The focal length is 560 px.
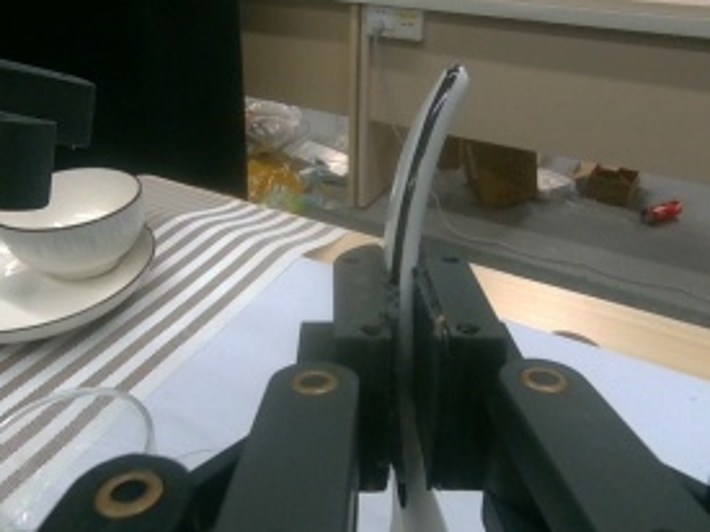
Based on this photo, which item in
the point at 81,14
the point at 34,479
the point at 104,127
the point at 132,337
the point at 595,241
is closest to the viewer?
the point at 34,479

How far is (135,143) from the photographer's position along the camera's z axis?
1.238 m

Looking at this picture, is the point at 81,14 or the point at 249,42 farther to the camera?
the point at 249,42

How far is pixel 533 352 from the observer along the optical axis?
1.338ft

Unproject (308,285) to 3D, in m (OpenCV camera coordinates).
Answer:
(-0.040, 0.016, 0.476)

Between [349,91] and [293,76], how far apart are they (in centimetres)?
22.5

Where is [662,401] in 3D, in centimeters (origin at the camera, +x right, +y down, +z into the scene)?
(20.1, 8.9, 37.2)

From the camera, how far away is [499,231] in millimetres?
1916

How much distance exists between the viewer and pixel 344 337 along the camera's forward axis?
0.070m

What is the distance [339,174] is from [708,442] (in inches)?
72.12

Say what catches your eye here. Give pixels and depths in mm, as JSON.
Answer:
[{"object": "spoon", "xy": [424, 158], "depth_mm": 82}]

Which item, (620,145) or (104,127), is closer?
(104,127)

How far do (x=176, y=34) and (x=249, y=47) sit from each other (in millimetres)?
719

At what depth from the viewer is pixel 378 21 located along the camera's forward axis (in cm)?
163.1

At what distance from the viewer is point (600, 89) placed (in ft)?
4.811

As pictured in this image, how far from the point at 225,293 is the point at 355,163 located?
152.2cm

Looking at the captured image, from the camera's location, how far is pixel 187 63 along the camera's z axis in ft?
4.181

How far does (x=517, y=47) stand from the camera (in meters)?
1.502
